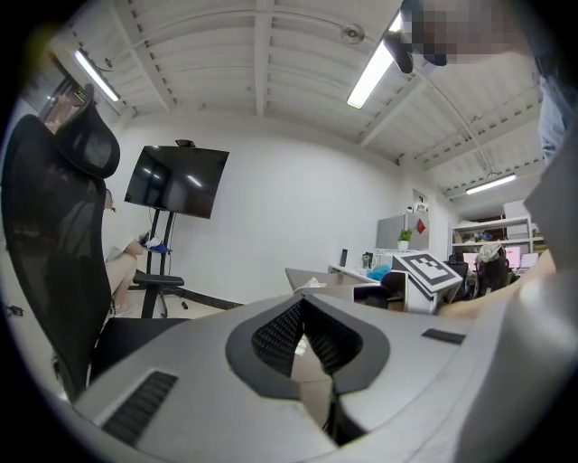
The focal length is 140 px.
Prompt: how far is pixel <258, 253> from pixel <230, 196> in real life
Response: 0.73 m

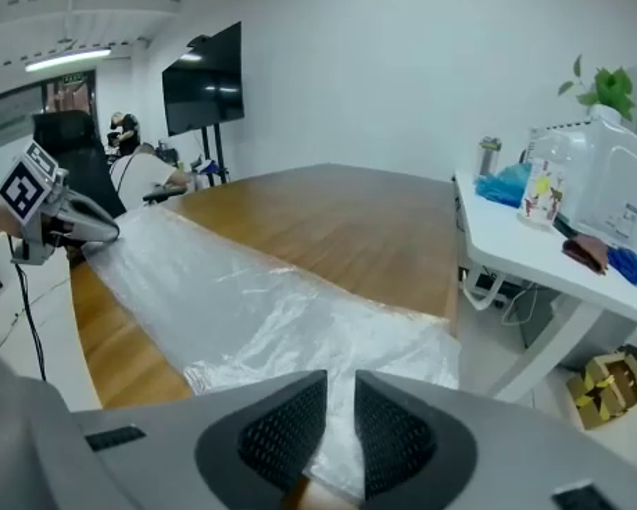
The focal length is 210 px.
Prompt: how far is pixel <385, 241> from pixel <521, 143> in real life
Response: 1.22 m

